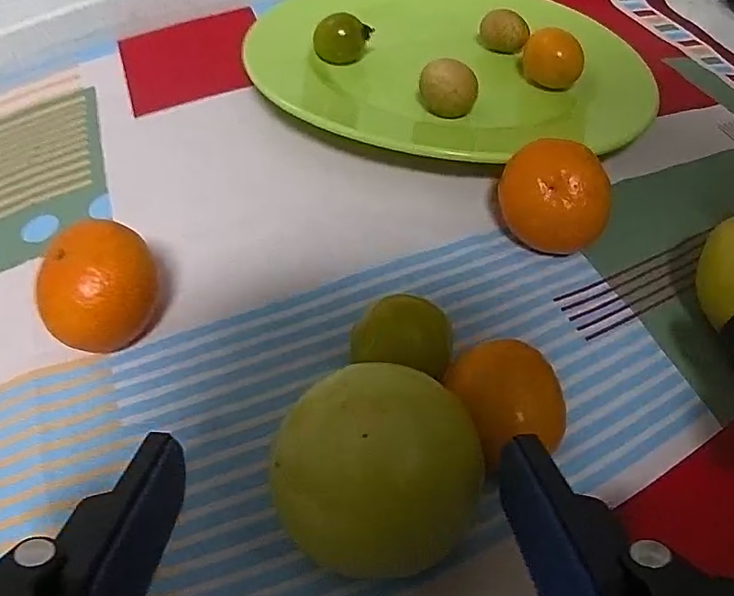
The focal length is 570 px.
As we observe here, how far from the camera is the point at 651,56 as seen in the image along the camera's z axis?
0.324 metres

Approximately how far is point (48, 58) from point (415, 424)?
317 millimetres

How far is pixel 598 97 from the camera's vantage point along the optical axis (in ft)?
0.840

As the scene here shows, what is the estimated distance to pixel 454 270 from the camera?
192mm

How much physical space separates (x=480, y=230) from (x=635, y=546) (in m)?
0.146

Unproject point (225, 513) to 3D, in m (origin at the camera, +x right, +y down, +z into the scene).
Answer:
(-0.036, 0.056, 0.135)

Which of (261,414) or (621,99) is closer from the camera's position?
(261,414)

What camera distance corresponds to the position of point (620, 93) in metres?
0.254

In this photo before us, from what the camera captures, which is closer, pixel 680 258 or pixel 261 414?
pixel 261 414

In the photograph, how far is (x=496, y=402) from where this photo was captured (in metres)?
0.130

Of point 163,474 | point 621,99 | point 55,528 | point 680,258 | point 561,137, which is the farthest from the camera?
point 621,99

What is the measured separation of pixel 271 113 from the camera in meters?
0.256

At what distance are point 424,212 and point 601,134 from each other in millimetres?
92

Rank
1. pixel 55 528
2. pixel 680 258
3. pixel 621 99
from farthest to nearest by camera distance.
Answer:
pixel 621 99, pixel 680 258, pixel 55 528

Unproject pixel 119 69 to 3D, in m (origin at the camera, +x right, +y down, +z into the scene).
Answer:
(-0.140, -0.132, 0.282)

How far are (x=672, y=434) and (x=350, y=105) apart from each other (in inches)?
7.21

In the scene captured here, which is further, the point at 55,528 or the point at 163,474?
the point at 55,528

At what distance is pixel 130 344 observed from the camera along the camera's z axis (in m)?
0.169

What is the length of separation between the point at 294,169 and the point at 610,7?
318 millimetres

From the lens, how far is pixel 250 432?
0.151 meters

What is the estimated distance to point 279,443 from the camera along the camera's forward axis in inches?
4.51

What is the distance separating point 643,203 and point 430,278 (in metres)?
0.108

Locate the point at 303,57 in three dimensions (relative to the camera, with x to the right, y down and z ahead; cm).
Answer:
(-3.2, -12.4, 27.0)
